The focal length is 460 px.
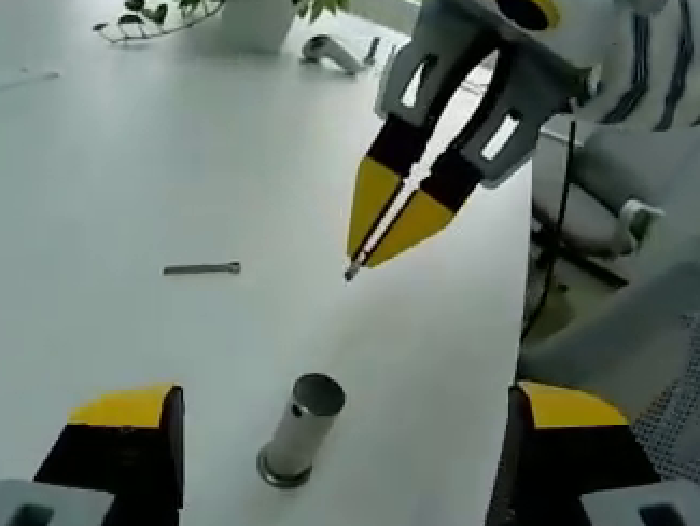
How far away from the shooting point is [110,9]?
0.745 metres

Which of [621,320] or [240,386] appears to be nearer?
[240,386]

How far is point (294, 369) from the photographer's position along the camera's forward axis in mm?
251

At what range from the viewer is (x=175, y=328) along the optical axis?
242 millimetres

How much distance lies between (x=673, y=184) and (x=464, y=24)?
1.899 metres

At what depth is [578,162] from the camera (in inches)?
65.55

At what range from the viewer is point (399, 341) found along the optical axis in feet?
0.976

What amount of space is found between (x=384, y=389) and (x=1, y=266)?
0.242 meters

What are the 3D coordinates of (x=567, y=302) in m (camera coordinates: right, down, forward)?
(0.917, 0.193, 1.782)

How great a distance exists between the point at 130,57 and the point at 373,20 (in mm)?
1913

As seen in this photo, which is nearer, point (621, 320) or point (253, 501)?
point (253, 501)

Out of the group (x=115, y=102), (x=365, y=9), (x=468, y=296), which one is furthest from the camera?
(x=365, y=9)

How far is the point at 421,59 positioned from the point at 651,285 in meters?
0.209

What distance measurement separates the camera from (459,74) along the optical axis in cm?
19.0

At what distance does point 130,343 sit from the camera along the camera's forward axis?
0.728 ft

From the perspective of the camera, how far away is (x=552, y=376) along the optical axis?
0.972 ft

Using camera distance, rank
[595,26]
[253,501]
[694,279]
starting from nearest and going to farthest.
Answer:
[595,26] → [253,501] → [694,279]

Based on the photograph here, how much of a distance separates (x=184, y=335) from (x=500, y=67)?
213mm

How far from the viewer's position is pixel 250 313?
0.895 ft

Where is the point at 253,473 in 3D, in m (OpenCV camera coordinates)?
(-0.043, 0.099, 0.193)

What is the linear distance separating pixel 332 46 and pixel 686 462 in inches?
33.24

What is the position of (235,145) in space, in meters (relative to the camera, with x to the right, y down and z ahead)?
(-0.115, -0.117, 0.439)

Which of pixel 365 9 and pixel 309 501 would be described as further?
pixel 365 9
